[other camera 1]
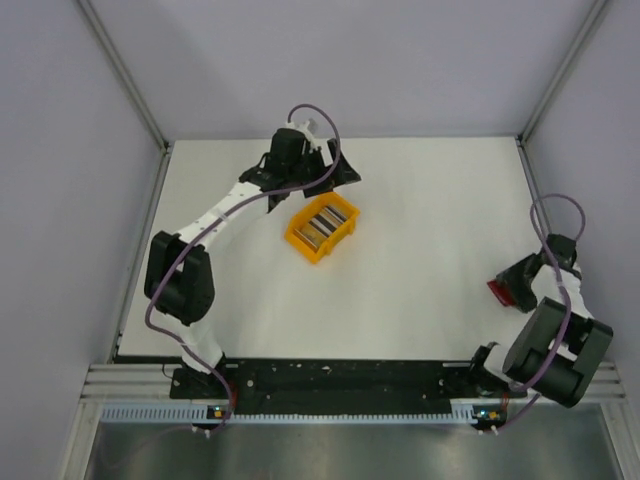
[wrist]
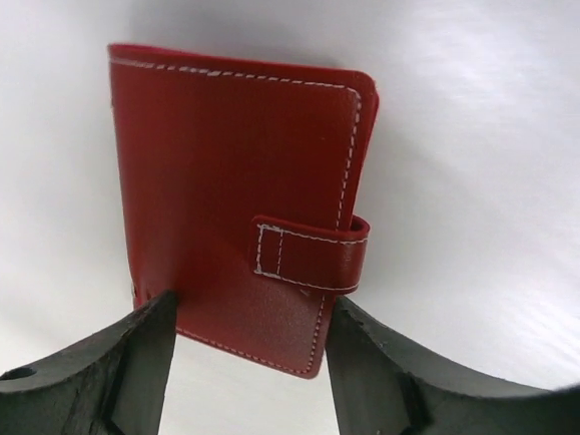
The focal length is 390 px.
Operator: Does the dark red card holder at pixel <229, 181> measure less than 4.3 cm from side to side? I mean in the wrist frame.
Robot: No.
